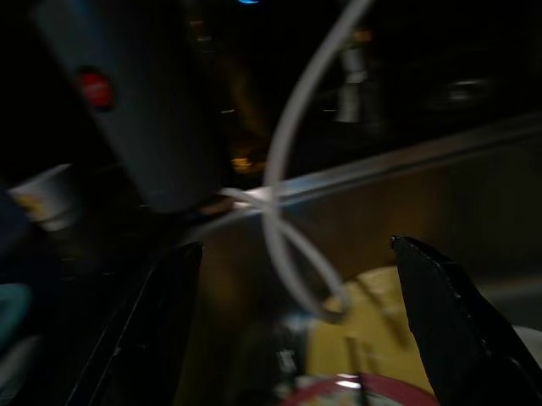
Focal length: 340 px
distance from camera to the spot at pixel 377,295?
1) 80.5 cm
2) 10.4 cm
3) 40.7 cm
4) 20.5 cm
Answer:
3) 40.7 cm
If you measured from the camera, how much farther would the spot at pixel 365,328 be than the spot at pixel 61,32?
1) 2.2 cm
2) 1.4 cm
3) 5.6 cm
4) 3.5 cm
Answer:
3) 5.6 cm
How much depth separates the spot at pixel 90,61 from the spot at pixel 374,283?
1) 7.7 cm
2) 11.5 cm
Answer:
1) 7.7 cm
quick q: the spot at pixel 151,191 under 67 cm from the cam?
1) Yes
2) No
Answer:
1) Yes
How far from the camera would you say the spot at pixel 18,289 is?
1) 14.6 cm
2) 32.0 cm
Answer:
2) 32.0 cm
